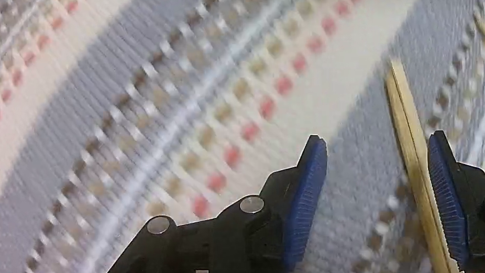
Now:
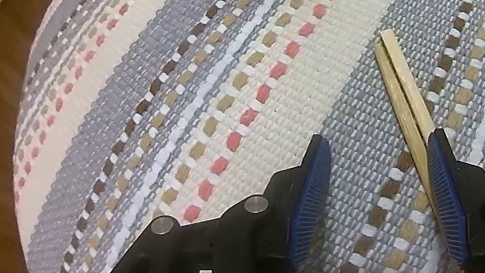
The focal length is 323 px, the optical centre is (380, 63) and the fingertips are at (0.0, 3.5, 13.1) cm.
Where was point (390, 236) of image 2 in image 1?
[384, 258]
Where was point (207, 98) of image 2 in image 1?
[202, 103]
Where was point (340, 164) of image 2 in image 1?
[341, 188]
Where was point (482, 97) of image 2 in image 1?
[469, 136]
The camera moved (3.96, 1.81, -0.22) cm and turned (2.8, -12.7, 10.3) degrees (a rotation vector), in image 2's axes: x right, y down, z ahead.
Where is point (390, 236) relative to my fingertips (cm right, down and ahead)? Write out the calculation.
In image 1: (384, 258)
Lens distortion: large, but it has little effect on this depth
Without the rotation = (384, 258) rotated by (-2.8, 12.7, -10.3) degrees = (498, 278)
Disparity in x = 498 - 390 = 108 px
Pixels from centre = 498 - 380 = 118 px
Depth = (focal length * move right - pixels from centre * move ahead) / disparity = (323 * 3.96 - 118 * (-0.22)) / 108 = (1279.08 - (-25.96)) / 108 = 1305.04 / 108 = 12.1 cm
Right of the camera: about 0.4 cm
Down from the camera: about 7.2 cm
Offset = (right, down, depth) - fingertips = (0.4, 7.2, 12.1) - (0.0, 3.5, 13.1) = (0.4, 3.7, -1.0) cm
Between the fingers? no
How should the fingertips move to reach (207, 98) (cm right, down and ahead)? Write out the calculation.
In image 1: (202, 103)
Lens distortion: large, but it has little effect on this depth
Without the rotation = (202, 103) rotated by (-2.8, 12.7, -10.3) degrees = (295, 138)
Disparity in x = 295 - 207 = 88 px
Pixels from centre = 295 - 380 = -85 px
Depth = (focal length * move right - pixels from centre * move ahead) / disparity = (323 * 3.96 - (-85) * (-0.22)) / 88 = (1279.08 - 18.7) / 88 = 1260.38 / 88 = 14.3 cm
Right of the camera: about -8.6 cm
Down from the camera: about 1.7 cm
Offset = (right, down, depth) - fingertips = (-8.6, 1.7, 14.3) - (0.0, 3.5, 13.1) = (-8.6, -1.8, 1.2) cm
Between the fingers? no
